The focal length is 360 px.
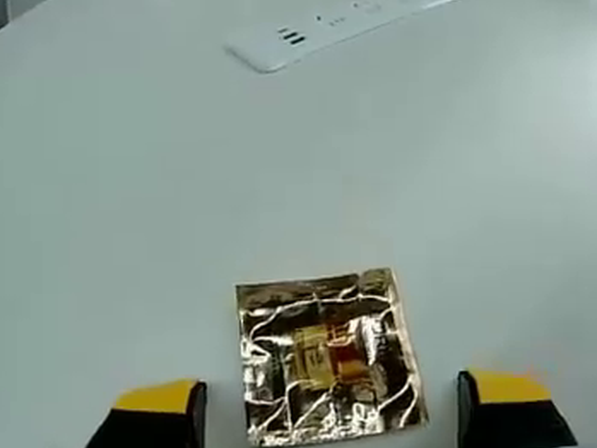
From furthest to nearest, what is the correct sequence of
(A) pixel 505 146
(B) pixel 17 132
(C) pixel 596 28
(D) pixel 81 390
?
(C) pixel 596 28 → (B) pixel 17 132 → (A) pixel 505 146 → (D) pixel 81 390

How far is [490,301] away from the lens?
0.134m

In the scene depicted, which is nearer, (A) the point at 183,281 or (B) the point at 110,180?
(A) the point at 183,281

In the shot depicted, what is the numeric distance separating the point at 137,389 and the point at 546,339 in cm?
17.1

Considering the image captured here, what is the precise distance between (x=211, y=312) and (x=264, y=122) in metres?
0.111

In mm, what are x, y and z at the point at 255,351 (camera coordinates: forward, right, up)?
(131, -17, -49)

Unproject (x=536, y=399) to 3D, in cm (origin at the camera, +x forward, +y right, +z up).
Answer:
(7.2, 6.2, -4.7)

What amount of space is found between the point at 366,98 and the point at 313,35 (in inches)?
3.52

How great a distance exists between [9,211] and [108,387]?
14.7 centimetres

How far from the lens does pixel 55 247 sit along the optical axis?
0.165 metres

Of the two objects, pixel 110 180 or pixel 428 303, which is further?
pixel 110 180

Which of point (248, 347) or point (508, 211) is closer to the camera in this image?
point (248, 347)

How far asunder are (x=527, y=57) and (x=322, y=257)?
0.246 meters

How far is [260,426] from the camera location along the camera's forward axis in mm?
116

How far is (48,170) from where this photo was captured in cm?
19.8

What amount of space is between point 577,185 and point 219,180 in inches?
7.86

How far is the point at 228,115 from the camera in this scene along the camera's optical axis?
206 mm

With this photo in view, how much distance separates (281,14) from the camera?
0.276m

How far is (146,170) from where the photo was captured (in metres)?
0.188

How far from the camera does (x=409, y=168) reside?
17.4 cm

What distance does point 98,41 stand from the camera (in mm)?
295

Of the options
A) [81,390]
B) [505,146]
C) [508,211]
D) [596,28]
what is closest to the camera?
[81,390]

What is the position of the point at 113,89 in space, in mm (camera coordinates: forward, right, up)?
(238, -143, 101)
